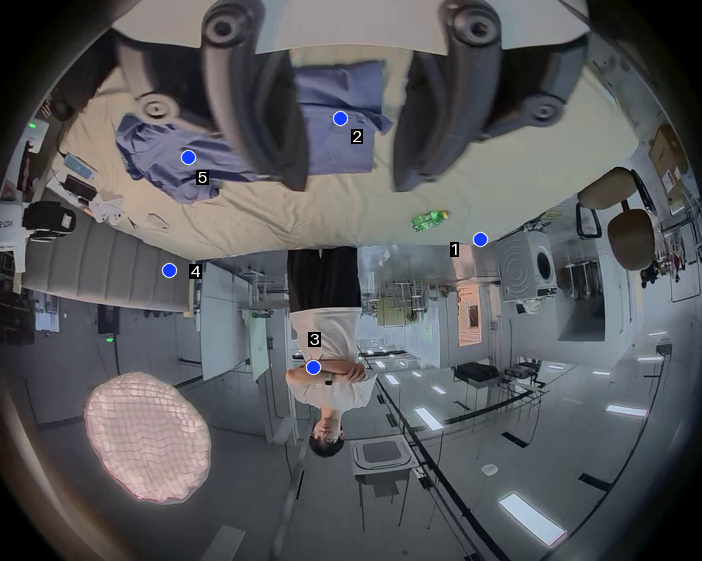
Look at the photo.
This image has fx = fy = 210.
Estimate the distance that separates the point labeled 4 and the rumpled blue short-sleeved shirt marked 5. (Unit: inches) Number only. 36.1
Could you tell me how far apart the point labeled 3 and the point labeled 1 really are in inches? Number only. 46.8
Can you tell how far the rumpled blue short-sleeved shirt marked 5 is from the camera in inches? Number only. 13.7
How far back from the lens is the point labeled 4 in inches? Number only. 36.3
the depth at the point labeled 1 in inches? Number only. 42.8
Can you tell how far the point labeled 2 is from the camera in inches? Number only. 13.2
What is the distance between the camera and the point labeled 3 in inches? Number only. 38.3
